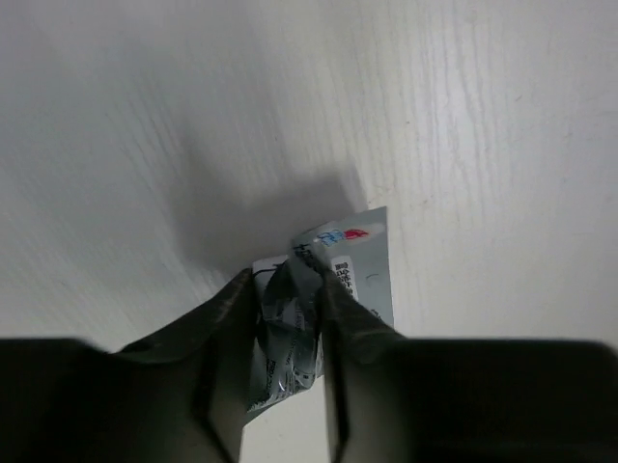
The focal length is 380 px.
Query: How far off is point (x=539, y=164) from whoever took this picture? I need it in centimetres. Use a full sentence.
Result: Seen from the camera, point (x=539, y=164) lies at a depth of 14.3 cm.
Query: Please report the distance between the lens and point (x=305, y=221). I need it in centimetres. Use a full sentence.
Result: Point (x=305, y=221) lies at roughly 14.0 cm from the camera.
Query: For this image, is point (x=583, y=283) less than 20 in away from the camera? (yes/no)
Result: Yes.
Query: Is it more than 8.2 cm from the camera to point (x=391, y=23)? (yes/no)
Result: Yes.
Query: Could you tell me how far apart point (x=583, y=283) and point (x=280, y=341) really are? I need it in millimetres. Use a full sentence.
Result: The 3D distance between point (x=583, y=283) and point (x=280, y=341) comes to 150 mm.
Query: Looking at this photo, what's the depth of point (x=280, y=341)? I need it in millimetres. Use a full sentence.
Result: The camera is separated from point (x=280, y=341) by 130 mm.
